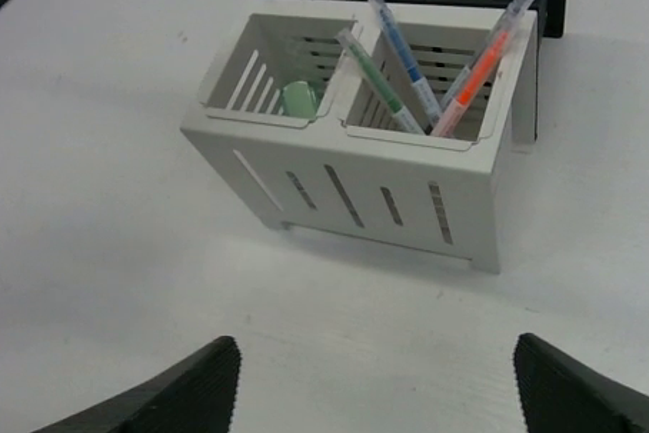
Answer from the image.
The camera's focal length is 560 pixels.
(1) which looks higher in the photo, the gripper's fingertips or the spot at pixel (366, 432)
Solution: The gripper's fingertips
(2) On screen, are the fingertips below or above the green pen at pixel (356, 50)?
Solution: Below
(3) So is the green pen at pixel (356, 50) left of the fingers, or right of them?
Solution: Left
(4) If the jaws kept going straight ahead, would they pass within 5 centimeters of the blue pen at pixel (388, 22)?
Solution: Yep
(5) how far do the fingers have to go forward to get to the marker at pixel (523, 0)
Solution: Roughly 20.3 centimeters
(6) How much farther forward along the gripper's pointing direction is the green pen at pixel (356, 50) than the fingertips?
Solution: Roughly 20.3 centimeters
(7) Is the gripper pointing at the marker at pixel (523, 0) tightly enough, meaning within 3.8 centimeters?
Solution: Nope
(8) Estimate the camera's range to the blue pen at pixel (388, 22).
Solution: Roughly 31.7 centimeters
